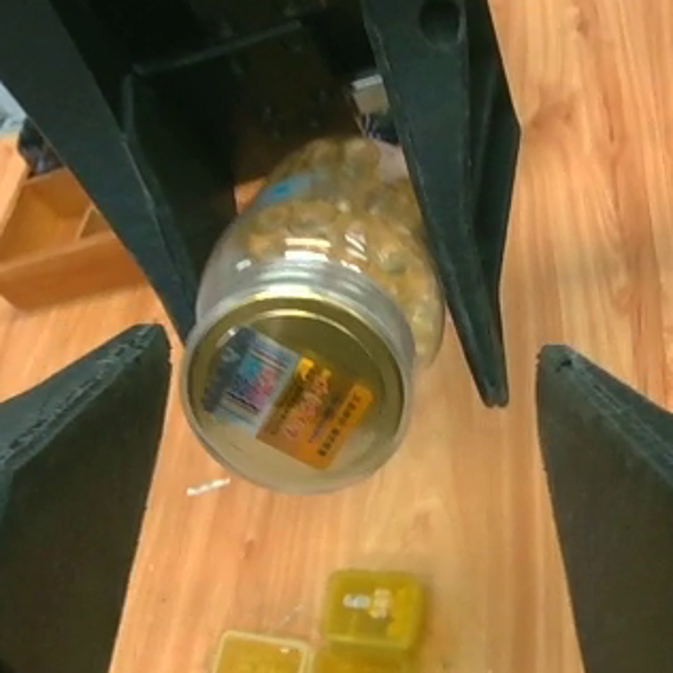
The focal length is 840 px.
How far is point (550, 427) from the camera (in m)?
0.13
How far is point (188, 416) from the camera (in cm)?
14.2
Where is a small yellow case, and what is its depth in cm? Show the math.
Position in the image: (375, 608)
Opposite edges: (324, 604), (422, 615)
Apparent size = sqrt((422 - 324)^2 + (615 - 604)^2) = 99 px
Actual size: about 4.2 cm
Depth = focal length * actual size / apparent size = 840 * 4.2 / 99 = 35.6 cm
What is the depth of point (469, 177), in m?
0.17
